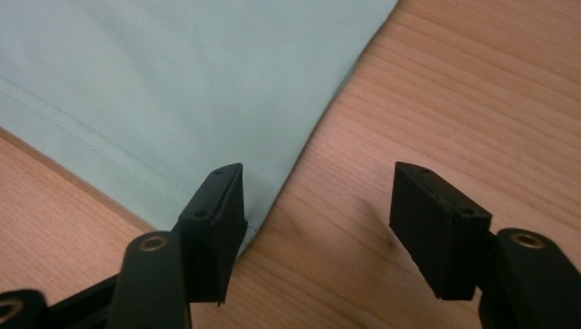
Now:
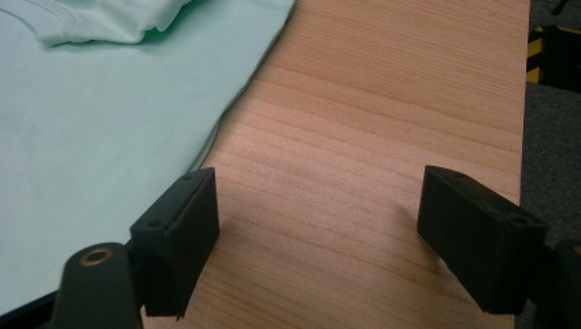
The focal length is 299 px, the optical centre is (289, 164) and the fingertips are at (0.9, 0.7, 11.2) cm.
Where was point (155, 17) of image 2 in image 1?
out of view
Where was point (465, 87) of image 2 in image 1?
out of view
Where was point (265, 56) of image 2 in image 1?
[399, 1]
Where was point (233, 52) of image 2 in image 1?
out of view
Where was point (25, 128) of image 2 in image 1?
[188, 29]
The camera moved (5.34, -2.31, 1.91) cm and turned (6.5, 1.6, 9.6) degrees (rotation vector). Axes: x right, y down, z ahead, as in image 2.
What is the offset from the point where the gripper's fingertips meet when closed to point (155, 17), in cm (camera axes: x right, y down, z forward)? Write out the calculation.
Match in image 1: out of view, so can't triangulate
Estimated depth ≈ 15.5 cm
Right of the camera = (x - centre x) × depth / focal length = (155 - 289) × 15.5 / 299 = -6.9 cm
Down from the camera = (y - centre y) × depth / focal length = (17 - 164) × 15.5 / 299 = -7.6 cm
Offset = (right, down, depth) - fingertips = (-6.9, -7.6, 15.5) - (0.9, 0.7, 11.2) = (-7.8, -8.3, 4.3) cm
Between the fingers? no
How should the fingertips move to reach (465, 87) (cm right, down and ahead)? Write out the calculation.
Match in image 1: out of view, so can't triangulate
Estimated depth ≈ 14.1 cm
Right of the camera = (x - centre x) × depth / focal length = (465 - 289) × 14.1 / 299 = 8.3 cm
Down from the camera = (y - centre y) × depth / focal length = (87 - 164) × 14.1 / 299 = -3.6 cm
Offset = (right, down, depth) - fingertips = (8.3, -3.6, 14.1) - (0.9, 0.7, 11.2) = (7.4, -4.3, 2.9) cm
Between the fingers? no
